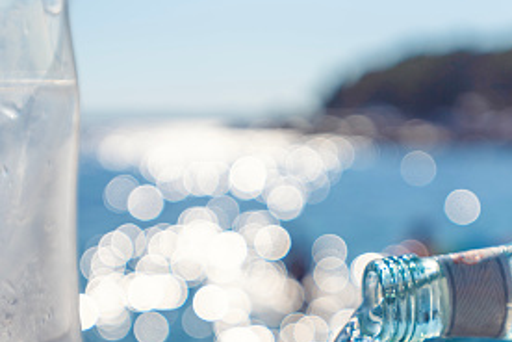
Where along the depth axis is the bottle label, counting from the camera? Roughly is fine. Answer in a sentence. The bottle label appears at a camera distance of 46 cm.
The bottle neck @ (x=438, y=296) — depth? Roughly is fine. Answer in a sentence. The estimated depth of the bottle neck @ (x=438, y=296) from the camera is 46 cm.
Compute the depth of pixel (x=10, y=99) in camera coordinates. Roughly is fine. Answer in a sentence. The depth of pixel (x=10, y=99) is 43 cm.
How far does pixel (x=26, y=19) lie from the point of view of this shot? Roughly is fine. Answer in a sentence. Relative to the camera, pixel (x=26, y=19) sits at a depth of 44 cm.
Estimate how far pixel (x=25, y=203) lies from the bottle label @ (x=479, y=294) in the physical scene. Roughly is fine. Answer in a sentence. distance from the bottle label @ (x=479, y=294) to pixel (x=25, y=203) is roughly 15 cm
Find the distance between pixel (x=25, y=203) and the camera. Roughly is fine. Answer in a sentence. The z-distance from the camera to pixel (x=25, y=203) is 44 cm.
